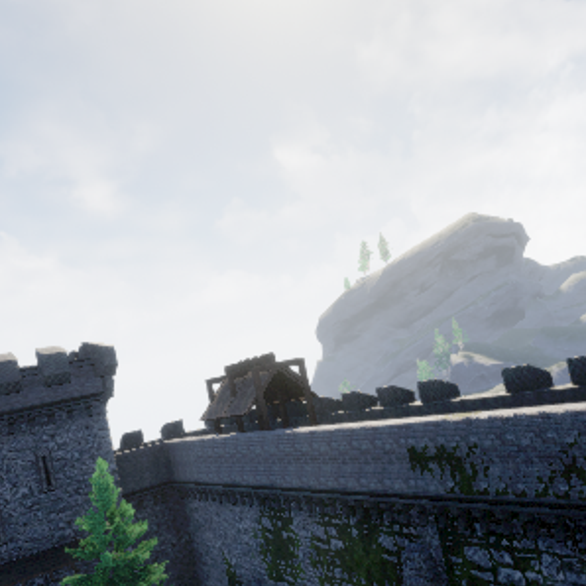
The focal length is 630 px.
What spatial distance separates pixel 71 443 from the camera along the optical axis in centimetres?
3809

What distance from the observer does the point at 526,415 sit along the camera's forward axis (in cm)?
1721

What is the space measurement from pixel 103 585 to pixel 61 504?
8.98 metres

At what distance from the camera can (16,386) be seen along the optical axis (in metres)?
36.6

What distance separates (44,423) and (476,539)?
26.6 m

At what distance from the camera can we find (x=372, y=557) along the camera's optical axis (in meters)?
25.2

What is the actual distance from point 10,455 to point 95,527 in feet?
30.9

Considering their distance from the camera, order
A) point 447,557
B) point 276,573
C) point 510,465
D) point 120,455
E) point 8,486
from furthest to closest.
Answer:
1. point 120,455
2. point 8,486
3. point 276,573
4. point 447,557
5. point 510,465

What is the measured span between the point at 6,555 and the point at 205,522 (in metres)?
10.6

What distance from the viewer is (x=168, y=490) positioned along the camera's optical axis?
141ft

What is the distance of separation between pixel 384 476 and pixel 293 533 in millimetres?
9447

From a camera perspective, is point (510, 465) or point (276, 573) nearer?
point (510, 465)

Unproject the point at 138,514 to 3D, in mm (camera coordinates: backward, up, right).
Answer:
(-41777, -14438, -9623)

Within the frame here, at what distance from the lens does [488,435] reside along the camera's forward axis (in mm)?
18492

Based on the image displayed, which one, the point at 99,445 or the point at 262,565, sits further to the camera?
the point at 99,445

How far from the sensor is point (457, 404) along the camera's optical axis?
24962 mm

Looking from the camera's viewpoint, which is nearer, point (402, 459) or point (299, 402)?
point (402, 459)

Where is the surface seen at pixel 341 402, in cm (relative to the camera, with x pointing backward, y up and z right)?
(-3432, -614, 282)

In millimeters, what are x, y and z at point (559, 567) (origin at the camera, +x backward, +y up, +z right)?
(-17295, -8152, 7874)

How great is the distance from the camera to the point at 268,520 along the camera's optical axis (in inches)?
1284

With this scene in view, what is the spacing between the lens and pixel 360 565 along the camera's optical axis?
26.0m

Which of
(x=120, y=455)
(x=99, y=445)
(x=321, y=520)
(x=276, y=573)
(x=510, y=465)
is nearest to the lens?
(x=510, y=465)

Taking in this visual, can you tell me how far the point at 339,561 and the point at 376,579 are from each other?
2618mm
